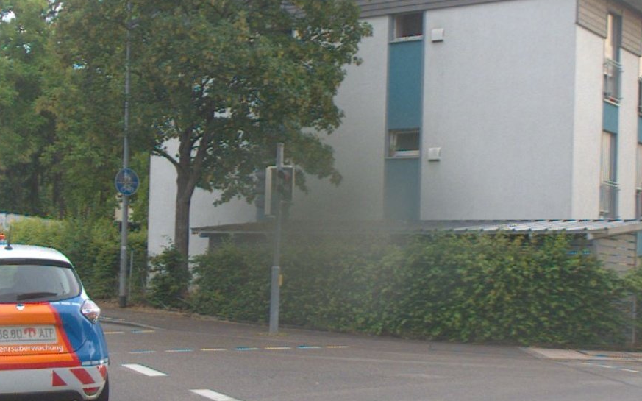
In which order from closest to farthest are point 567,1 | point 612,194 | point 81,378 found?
point 81,378, point 567,1, point 612,194

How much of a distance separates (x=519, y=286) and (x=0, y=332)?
1498 cm

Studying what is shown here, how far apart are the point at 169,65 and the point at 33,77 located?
3138cm

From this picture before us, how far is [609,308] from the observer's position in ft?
76.0

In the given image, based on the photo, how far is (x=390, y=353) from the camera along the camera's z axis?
19623 mm

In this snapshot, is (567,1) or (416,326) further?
(567,1)

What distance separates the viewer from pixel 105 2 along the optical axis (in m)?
25.0

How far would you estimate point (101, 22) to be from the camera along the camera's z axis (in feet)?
84.7

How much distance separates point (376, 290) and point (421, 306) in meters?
0.92

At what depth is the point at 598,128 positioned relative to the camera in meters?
29.5

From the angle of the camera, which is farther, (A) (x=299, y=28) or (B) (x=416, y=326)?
(A) (x=299, y=28)

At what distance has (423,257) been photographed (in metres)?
23.5

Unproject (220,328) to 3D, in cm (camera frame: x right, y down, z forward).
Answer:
(-201, 245, 2377)

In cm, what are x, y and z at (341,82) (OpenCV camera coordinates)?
(46, -253, 2692)

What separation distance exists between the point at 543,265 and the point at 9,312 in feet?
44.3

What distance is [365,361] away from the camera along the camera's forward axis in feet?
57.9

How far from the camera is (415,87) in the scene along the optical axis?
101ft

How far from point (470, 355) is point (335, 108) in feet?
42.1

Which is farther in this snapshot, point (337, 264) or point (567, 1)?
point (567, 1)

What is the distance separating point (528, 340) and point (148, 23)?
41.5ft

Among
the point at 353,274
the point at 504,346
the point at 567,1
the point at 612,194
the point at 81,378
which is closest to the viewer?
the point at 81,378

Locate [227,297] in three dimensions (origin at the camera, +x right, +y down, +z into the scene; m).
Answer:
(-1.98, 1.97, 25.14)

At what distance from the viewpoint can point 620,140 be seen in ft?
102
